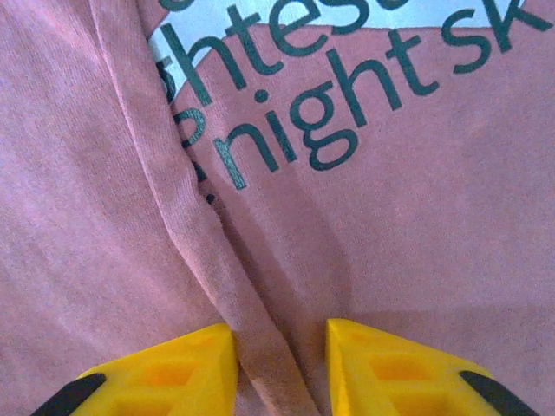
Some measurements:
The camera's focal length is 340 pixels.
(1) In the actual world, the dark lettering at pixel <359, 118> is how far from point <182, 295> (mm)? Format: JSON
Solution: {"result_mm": 64}
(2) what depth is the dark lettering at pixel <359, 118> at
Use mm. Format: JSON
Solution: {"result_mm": 82}
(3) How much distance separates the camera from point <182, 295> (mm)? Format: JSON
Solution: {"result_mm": 90}
